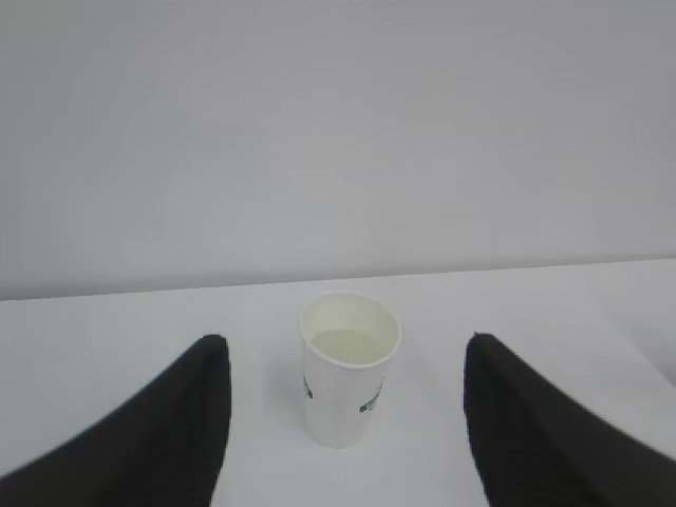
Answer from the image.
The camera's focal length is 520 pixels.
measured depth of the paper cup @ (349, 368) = 37.5cm
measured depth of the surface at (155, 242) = 60.5cm
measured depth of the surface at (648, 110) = 63.9cm
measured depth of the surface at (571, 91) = 60.2cm
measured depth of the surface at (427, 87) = 56.4cm
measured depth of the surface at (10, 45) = 46.0cm
